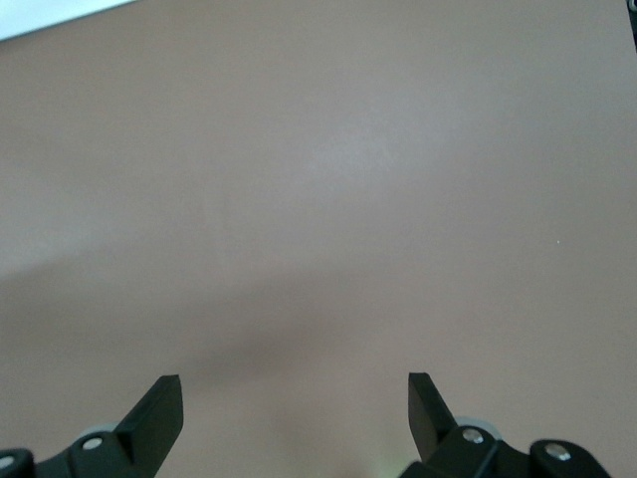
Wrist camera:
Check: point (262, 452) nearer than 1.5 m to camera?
Yes
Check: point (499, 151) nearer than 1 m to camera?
Yes
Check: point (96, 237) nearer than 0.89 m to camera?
Yes
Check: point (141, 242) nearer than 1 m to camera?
Yes
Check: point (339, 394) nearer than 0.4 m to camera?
No
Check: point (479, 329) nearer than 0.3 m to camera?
No
